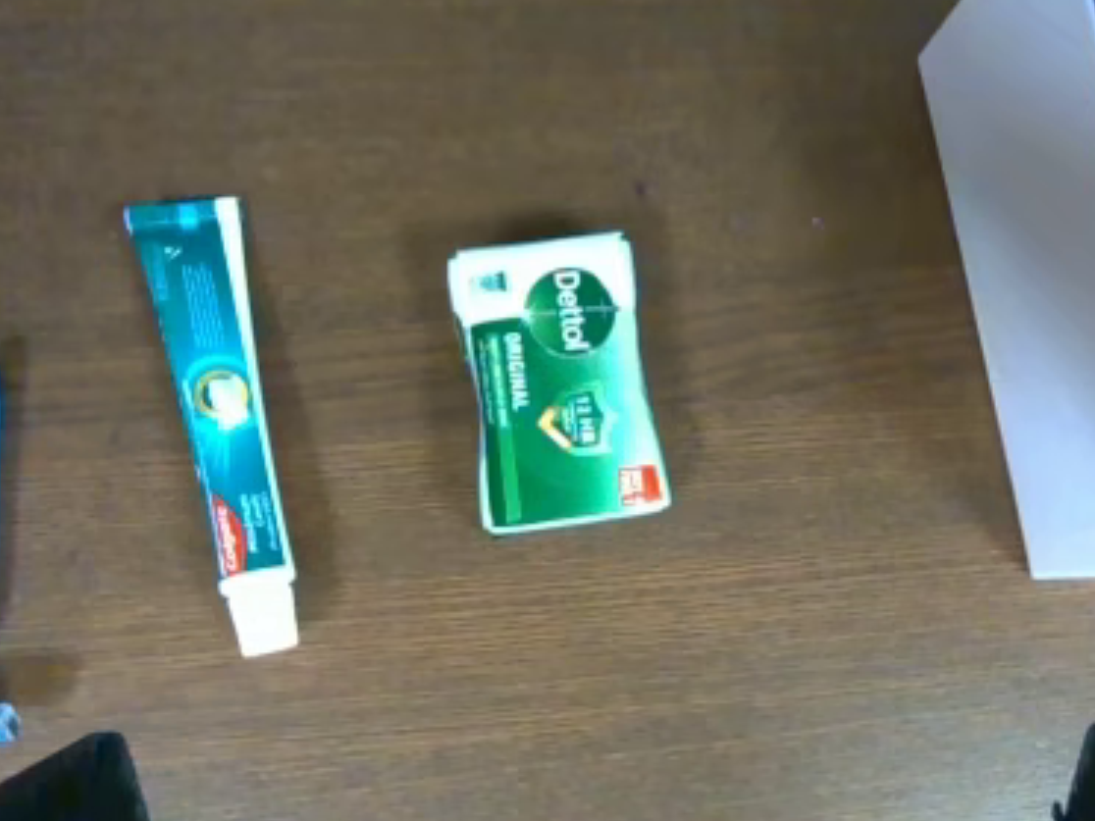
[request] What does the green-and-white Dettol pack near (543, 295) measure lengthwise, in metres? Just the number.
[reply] 0.08
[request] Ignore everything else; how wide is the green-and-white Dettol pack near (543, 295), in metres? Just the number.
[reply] 0.05
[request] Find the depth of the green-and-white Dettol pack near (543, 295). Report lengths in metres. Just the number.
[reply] 0.29
